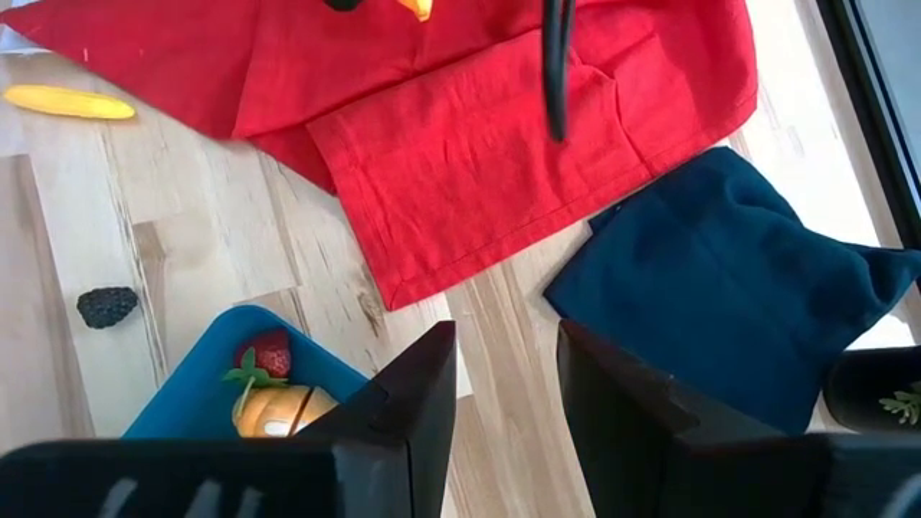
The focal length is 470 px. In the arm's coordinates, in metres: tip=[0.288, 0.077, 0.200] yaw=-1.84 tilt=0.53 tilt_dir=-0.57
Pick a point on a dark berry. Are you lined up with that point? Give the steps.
Dark berry: at (107, 304)
Spot straight below the gripper: (433, 332)
Offset right in the image ≈ -0.188 m
Offset up in the image ≈ 0.016 m
Image right, in the arm's axes = (cos(yaw), sin(yaw)) = (cos(-1.84), sin(-1.84)) = (-0.266, -0.964)
Image up, in the arm's axes = (-sin(yaw), cos(yaw)) = (0.964, -0.266)
Move = offset right × image right + offset up × image up = -0.188 × (-0.266, -0.964) + 0.016 × (0.964, -0.266) = (0.065, 0.177) m
Goal = tip + move = (0.288, 0.077) + (0.065, 0.177) = (0.353, 0.254) m
Length of the move = √(0.065² + 0.177²) = 0.189 m
Lined up (within 0.02 m)? 0.189 ≥ 0.02, so no
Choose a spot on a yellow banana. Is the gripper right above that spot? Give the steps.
Yellow banana: at (49, 100)
Spot straight below the gripper: (433, 332)
Offset right in the image ≈ -0.233 m
Offset up in the image ≈ 0.137 m
Image right, in the arm's axes = (cos(yaw), sin(yaw)) = (cos(-1.84), sin(-1.84)) = (-0.266, -0.964)
Image up, in the arm's axes = (-sin(yaw), cos(yaw)) = (0.964, -0.266)
Move = offset right × image right + offset up × image up = -0.233 × (-0.266, -0.964) + 0.137 × (0.964, -0.266) = (0.194, 0.188) m
Goal = tip + move = (0.288, 0.077) + (0.194, 0.188) = (0.482, 0.265) m
Length of the move = √(0.194² + 0.188²) = 0.270 m
Lined up (within 0.02 m)? 0.270 ≥ 0.02, so no
